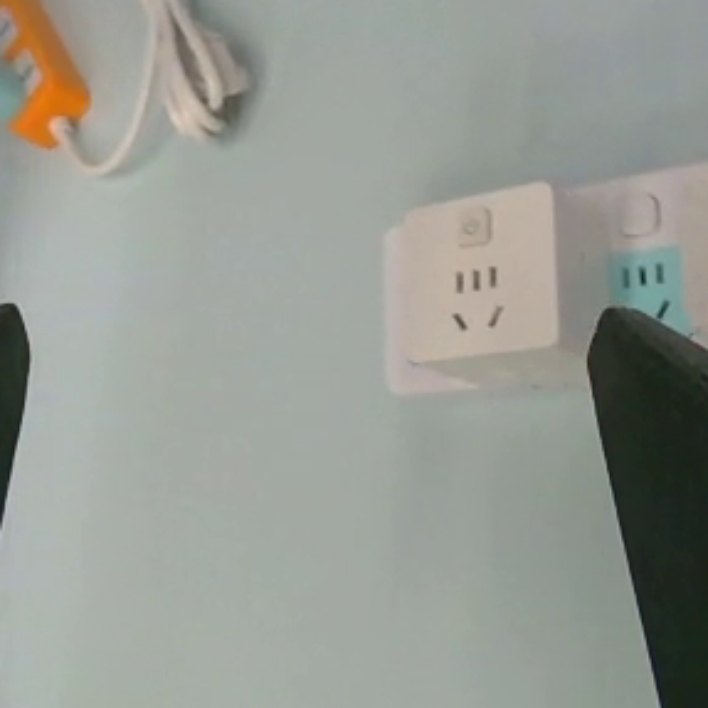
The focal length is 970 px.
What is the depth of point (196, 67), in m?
0.585
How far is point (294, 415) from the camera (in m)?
0.501
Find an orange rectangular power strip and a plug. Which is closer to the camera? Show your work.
Orange rectangular power strip: pixel (3, 18), depth ≈ 67.7 cm
Plug: pixel (502, 292), depth ≈ 34.7 cm
Compare the depths: 34.7 < 67.7
Answer: plug
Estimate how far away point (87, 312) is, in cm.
62.4
